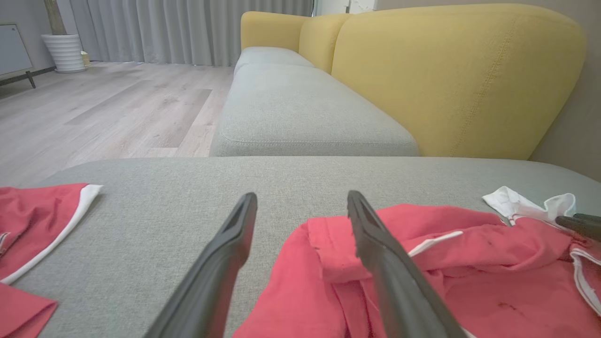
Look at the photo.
- Depth to the spot at pixel <116, 11>, please.
- Roughly 8.9 ft.
- the spot at pixel <288, 119> vs the spot at pixel <321, 47>, which is further away
- The spot at pixel <321, 47>.
- distance from camera to the spot at pixel <317, 315>?
- Roughly 0.4 ft.
